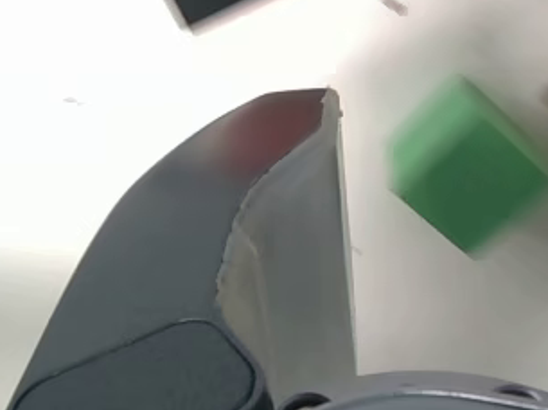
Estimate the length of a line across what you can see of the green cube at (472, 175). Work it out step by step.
True size ~ 5.3 cm
Opposite edges: (412, 115), (512, 216)
Size in the image = sqrt((512 - 412)**2 + (216 - 115)**2) = 142 px
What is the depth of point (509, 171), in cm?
23.4
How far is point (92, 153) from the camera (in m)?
0.28
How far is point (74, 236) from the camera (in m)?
0.29
